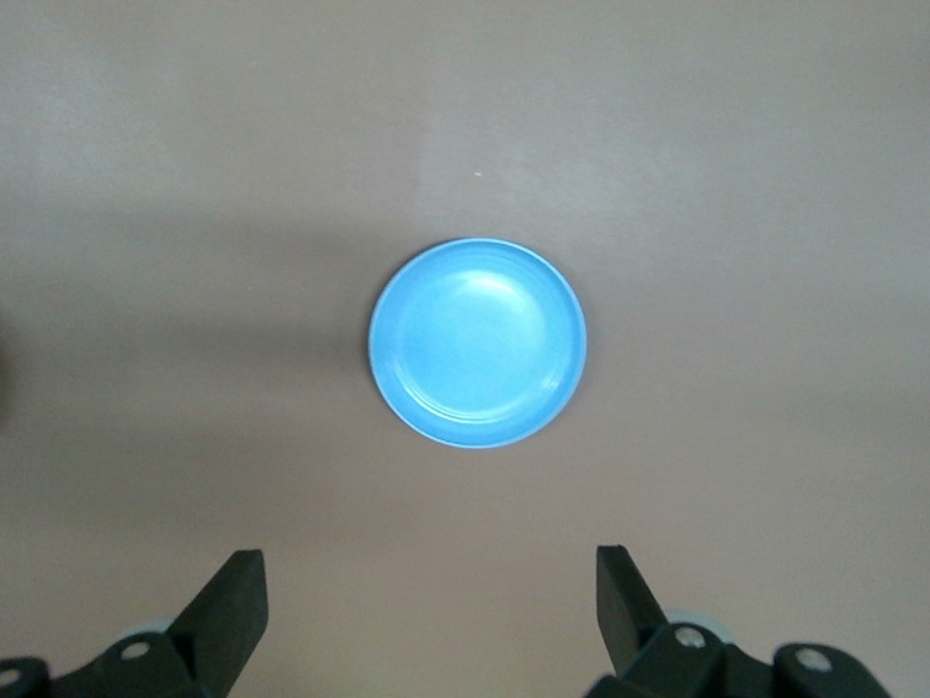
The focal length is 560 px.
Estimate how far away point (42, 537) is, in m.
0.569
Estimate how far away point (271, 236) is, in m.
0.508
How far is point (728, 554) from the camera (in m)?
0.612
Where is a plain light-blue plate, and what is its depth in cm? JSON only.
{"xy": [475, 333], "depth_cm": 53.1}
